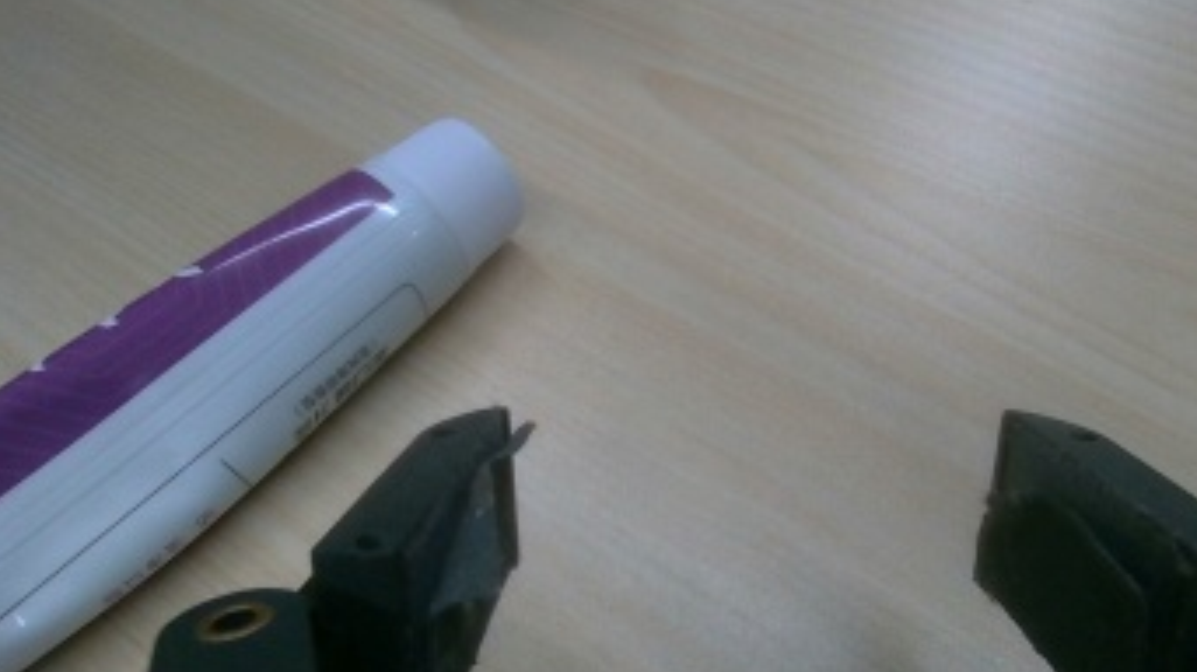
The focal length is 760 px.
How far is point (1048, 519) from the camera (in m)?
0.083
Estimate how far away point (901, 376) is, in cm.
15.8
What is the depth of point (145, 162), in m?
0.185
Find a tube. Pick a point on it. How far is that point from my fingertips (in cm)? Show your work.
Where the fingertips would meet: at (741, 450), depth ≈ 11.2 cm
Tube: at (103, 456), depth ≈ 11.8 cm
Forward = object depth − fingertip depth = 11.8 − 11.2 = 0.6 cm
Right of the fingertips ≈ -9.9 cm
Down from the fingertips ≈ 0.2 cm
Straight-line distance = √(forward² + right² + down²) = √(0.6² + (-9.9)² + 0.2²) = 9.9 cm
